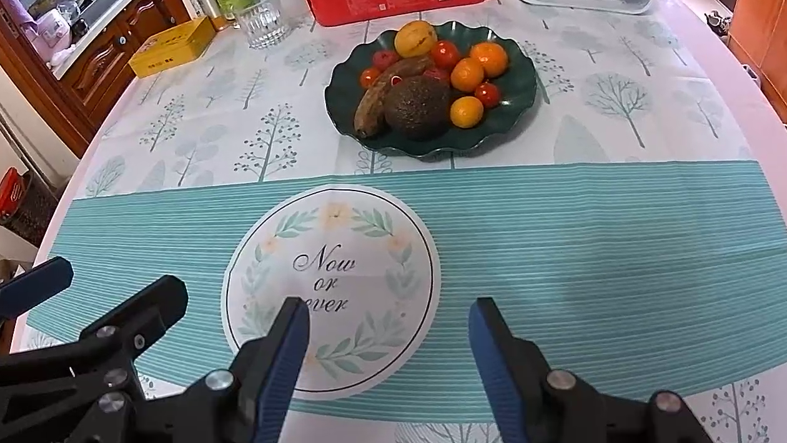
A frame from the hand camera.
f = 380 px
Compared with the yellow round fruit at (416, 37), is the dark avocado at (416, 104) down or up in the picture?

down

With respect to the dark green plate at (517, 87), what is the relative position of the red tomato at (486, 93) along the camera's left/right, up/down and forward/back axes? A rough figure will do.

left: 4cm, then down: 1cm, then back: 1cm

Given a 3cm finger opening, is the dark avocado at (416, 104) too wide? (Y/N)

Y

